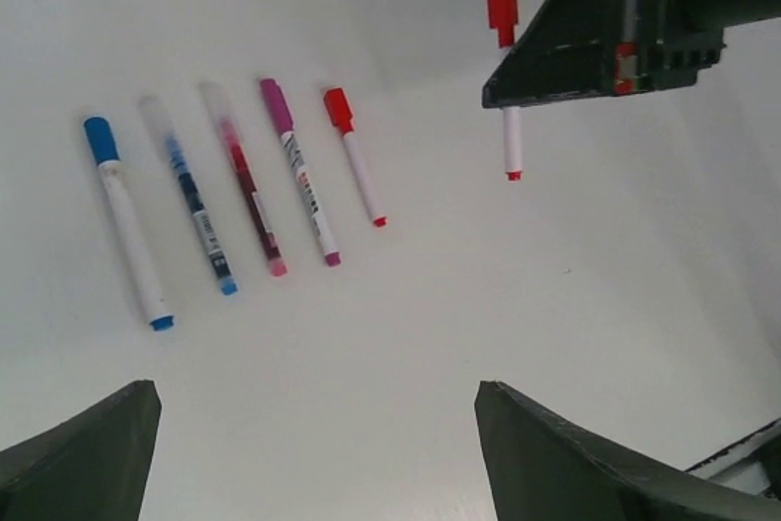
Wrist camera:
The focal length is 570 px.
Q: Compute the lateral displacement of the red cap at (x=336, y=99) from the center of the fingertips.
A: right by 1.4cm
Q: State the lateral offset of the blue-capped pen at (x=155, y=116) with respect to the gripper tips.
A: left by 10.9cm
Q: How far in front of the tool tip does the blue-capped pen at (x=155, y=116) sit along the approach axis, ignoring sideways offset?
A: 27.0cm
Q: How much further along its pointing direction must the tool tip go to reach the level of the red cap at (x=336, y=99)?
A: 30.4cm
